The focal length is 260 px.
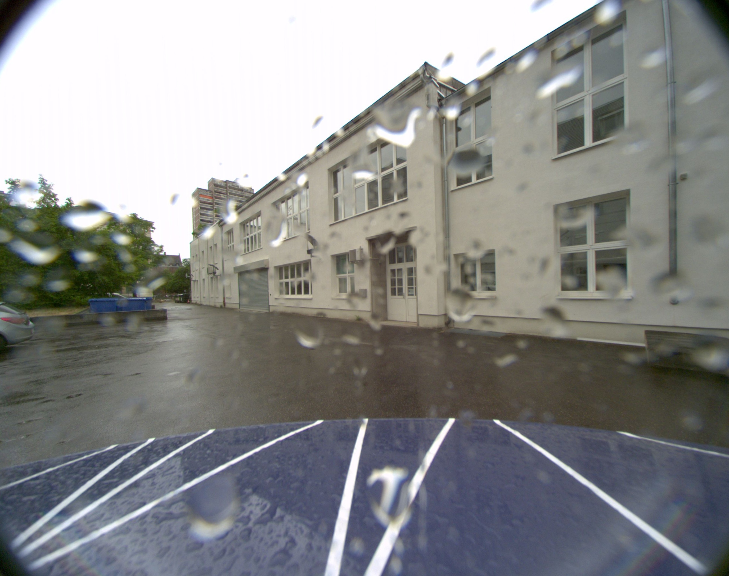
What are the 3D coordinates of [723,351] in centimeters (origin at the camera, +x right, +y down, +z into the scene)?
(660, 113, 472)

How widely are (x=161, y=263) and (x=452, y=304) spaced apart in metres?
54.4

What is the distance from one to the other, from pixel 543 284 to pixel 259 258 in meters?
17.8

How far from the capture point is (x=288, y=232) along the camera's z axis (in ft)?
53.8

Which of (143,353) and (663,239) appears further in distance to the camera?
(143,353)

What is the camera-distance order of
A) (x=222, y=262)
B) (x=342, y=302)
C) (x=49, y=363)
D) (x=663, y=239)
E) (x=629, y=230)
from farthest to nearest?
1. (x=222, y=262)
2. (x=342, y=302)
3. (x=49, y=363)
4. (x=629, y=230)
5. (x=663, y=239)

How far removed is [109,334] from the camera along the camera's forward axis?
10.6 metres

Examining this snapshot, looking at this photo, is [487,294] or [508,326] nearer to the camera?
[508,326]

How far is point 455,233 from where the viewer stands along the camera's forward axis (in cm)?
843

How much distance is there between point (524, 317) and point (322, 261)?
30.2 feet

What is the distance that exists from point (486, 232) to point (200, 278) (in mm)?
35453

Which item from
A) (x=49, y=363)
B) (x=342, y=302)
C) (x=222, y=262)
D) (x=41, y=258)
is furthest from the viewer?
(x=222, y=262)

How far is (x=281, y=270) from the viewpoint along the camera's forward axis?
17791 millimetres

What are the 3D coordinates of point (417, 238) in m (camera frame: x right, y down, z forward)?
(1.80, -1.80, 8.89)

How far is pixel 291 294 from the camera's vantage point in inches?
645

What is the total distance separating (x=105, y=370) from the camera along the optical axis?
581 centimetres

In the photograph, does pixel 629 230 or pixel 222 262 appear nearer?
pixel 629 230

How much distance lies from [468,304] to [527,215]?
3.00 metres

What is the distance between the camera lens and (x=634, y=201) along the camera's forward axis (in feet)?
17.9

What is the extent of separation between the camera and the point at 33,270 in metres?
15.3

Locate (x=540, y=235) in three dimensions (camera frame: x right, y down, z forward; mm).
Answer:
(4595, -1447, 6743)

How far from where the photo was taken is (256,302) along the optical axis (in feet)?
65.6

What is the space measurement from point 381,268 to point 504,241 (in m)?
4.85
